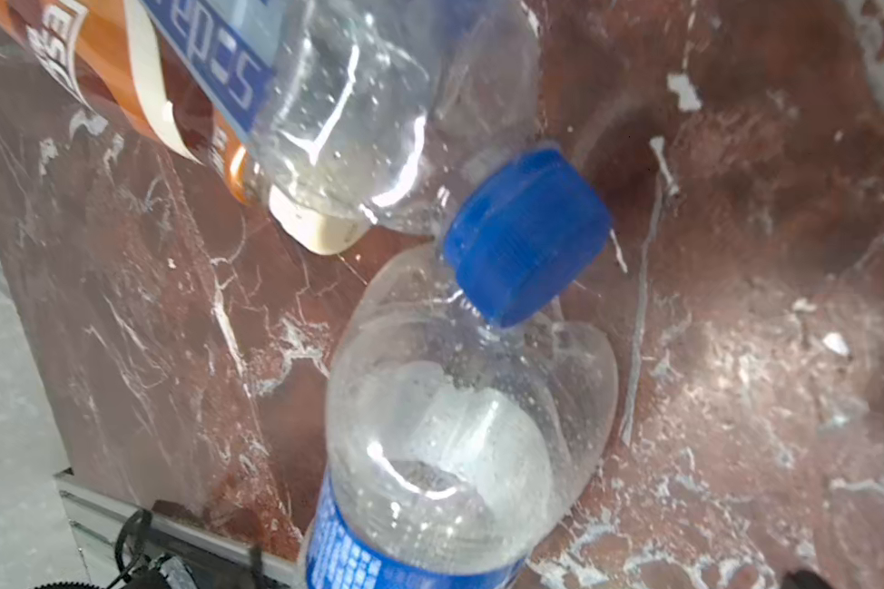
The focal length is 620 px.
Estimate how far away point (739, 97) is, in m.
0.120
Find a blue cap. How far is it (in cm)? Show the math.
Pixel: (530, 226)
Endpoints: (465, 295), (582, 178)
Span in pixels = √((582 − 465)² + (295 − 178)²) = 165 px
Actual span ≈ 3.1 cm
Distance = focal length × actual span ÷ span in pixels = 620 × 3.1 ÷ 165 = 11.6 cm
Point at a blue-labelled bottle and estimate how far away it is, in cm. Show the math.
Pixel: (470, 411)
Endpoints: (326, 445), (532, 550)
Span in pixels = √((532 − 326)² + (550 − 445)²) = 231 px
Actual span ≈ 4.7 cm
Distance = focal length × actual span ÷ span in pixels = 620 × 4.7 ÷ 231 = 12.6 cm
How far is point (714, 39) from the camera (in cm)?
12.1
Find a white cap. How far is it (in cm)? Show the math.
Pixel: (330, 237)
Endpoints: (270, 210), (354, 243)
Span in pixels = √((354 − 270)² + (243 − 210)²) = 90 px
Actual span ≈ 2.5 cm
Distance = focal length × actual span ÷ span in pixels = 620 × 2.5 ÷ 90 = 17.2 cm
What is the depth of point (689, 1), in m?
0.122
